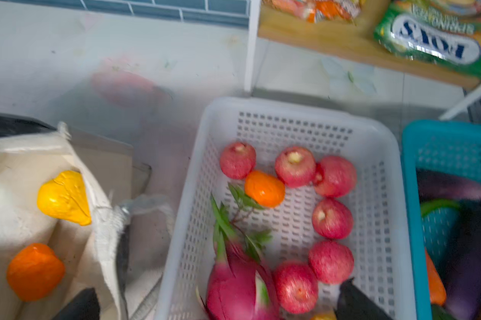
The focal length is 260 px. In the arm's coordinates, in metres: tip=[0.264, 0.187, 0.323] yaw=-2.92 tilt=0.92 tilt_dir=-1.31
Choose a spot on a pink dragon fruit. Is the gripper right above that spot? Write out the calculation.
Pink dragon fruit: pixel (241, 292)
Where the gripper would land: (221, 288)
Gap right in the picture ≈ 0.023 m
Gap up in the picture ≈ -0.004 m
Picture right, in the arm's axes = (cos(yaw), sin(yaw)) = (cos(-2.92), sin(-2.92)) = (-0.976, -0.220)
Picture up, in the arm's axes = (-sin(yaw), cos(yaw)) = (0.220, -0.976)
Move = gap right * picture right + gap up * picture up = 0.023 * (-0.976, -0.220) + (-0.004) * (0.220, -0.976) = (-0.023, -0.001) m
Target = tip + move = (0.264, 0.187) + (-0.023, -0.001) = (0.241, 0.186) m
Length of the move = sqrt((-0.023)^2 + (-0.001)^2) = 0.023 m
Lined up (within 0.02 m)? 0.023 >= 0.02, so no
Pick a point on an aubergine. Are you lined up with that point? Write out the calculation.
Aubergine: pixel (471, 260)
Where the gripper would land: (221, 288)
Gap right in the picture ≈ 0.324 m
Gap up in the picture ≈ 0.027 m
Picture right, in the arm's axes = (cos(yaw), sin(yaw)) = (cos(-2.92), sin(-2.92)) = (-0.976, -0.220)
Picture up, in the arm's axes = (-sin(yaw), cos(yaw)) = (0.220, -0.976)
Move = gap right * picture right + gap up * picture up = 0.324 * (-0.976, -0.220) + 0.027 * (0.220, -0.976) = (-0.310, -0.098) m
Target = tip + move = (0.264, 0.187) + (-0.310, -0.098) = (-0.046, 0.089) m
Length of the move = sqrt((-0.310)^2 + (-0.098)^2) = 0.325 m
Lined up (within 0.02 m)? 0.325 >= 0.02, so no
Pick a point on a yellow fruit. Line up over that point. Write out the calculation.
Yellow fruit: pixel (65, 197)
Where the gripper would land: (221, 288)
Gap right in the picture ≈ -0.213 m
Gap up in the picture ≈ 0.106 m
Picture right, in the arm's axes = (cos(yaw), sin(yaw)) = (cos(-2.92), sin(-2.92)) = (-0.976, -0.220)
Picture up, in the arm's axes = (-sin(yaw), cos(yaw)) = (0.220, -0.976)
Move = gap right * picture right + gap up * picture up = -0.213 * (-0.976, -0.220) + 0.106 * (0.220, -0.976) = (0.231, -0.057) m
Target = tip + move = (0.264, 0.187) + (0.231, -0.057) = (0.495, 0.130) m
Length of the move = sqrt(0.231^2 + (-0.057)^2) = 0.238 m
Lined up before the move (within 0.02 m)? 0.238 >= 0.02, so no
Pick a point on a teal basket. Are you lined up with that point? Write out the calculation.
Teal basket: pixel (412, 149)
Where the gripper would land: (221, 288)
Gap right in the picture ≈ 0.256 m
Gap up in the picture ≈ 0.152 m
Picture right, in the arm's axes = (cos(yaw), sin(yaw)) = (cos(-2.92), sin(-2.92)) = (-0.976, -0.220)
Picture up, in the arm's axes = (-sin(yaw), cos(yaw)) = (0.220, -0.976)
Move = gap right * picture right + gap up * picture up = 0.256 * (-0.976, -0.220) + 0.152 * (0.220, -0.976) = (-0.216, -0.205) m
Target = tip + move = (0.264, 0.187) + (-0.216, -0.205) = (0.048, -0.018) m
Length of the move = sqrt((-0.216)^2 + (-0.205)^2) = 0.298 m
Lined up (within 0.02 m)? 0.298 >= 0.02, so no
